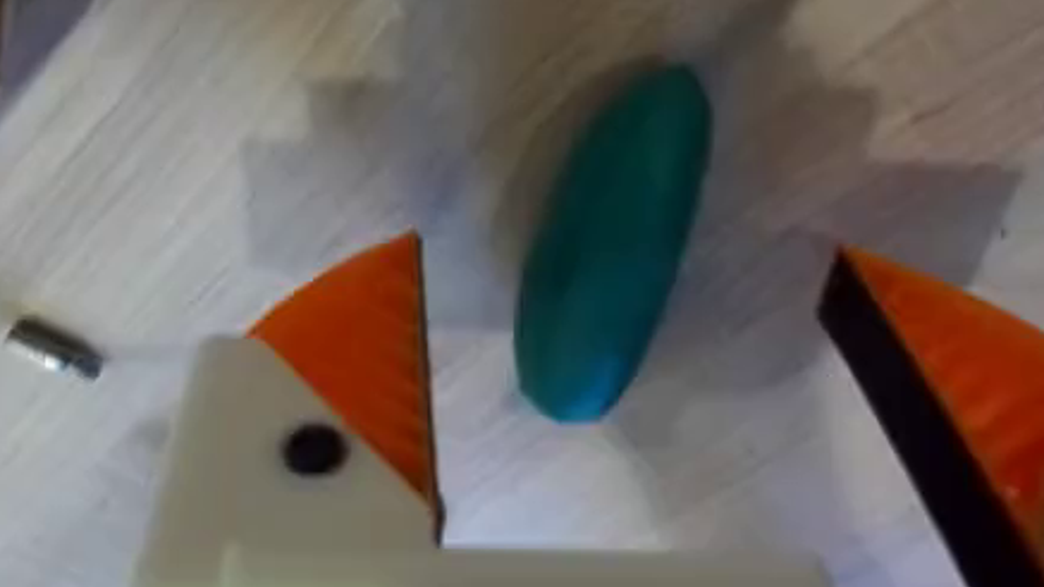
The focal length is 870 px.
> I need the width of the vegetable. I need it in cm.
3.1 centimeters
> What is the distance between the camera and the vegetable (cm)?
17.7 centimeters
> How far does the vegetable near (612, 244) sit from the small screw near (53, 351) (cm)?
14.7 centimeters
